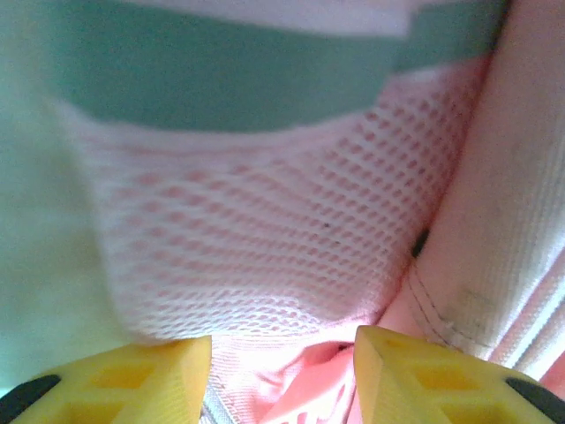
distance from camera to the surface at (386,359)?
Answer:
around 71 millimetres
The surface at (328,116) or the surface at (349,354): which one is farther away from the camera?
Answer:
the surface at (349,354)
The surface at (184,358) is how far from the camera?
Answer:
around 74 millimetres
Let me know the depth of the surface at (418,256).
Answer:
around 92 millimetres
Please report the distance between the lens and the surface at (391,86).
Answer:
around 63 millimetres
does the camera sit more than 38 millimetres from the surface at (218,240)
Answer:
yes
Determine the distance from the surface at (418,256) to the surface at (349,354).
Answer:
around 50 millimetres
